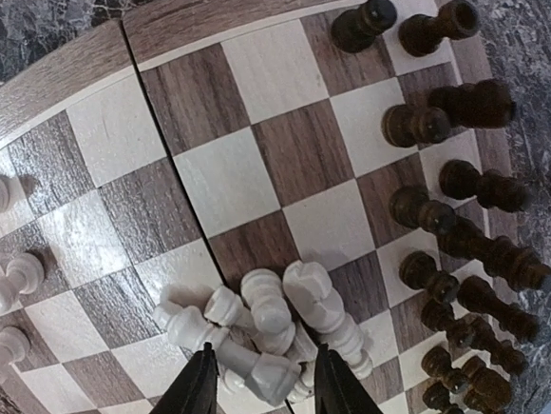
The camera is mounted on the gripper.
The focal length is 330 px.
the pale pawn at x=25, y=275 left/right of gripper: Left
gripper line to the light chessboard at x=283, y=174, vertical (wrist cam): Up: 4.7 centimetres
fingertips to the light chessboard at x=283, y=174 along approach axis: 4.3 centimetres
Fingers up or down in cam image for the pale pawn at x=25, y=275: Up
the pale pawn at x=25, y=275 forward distance from tips along the tool axis: 1.2 centimetres
the light chessboard at x=283, y=174 offset left or right of the fingertips: Right: 0.6 centimetres
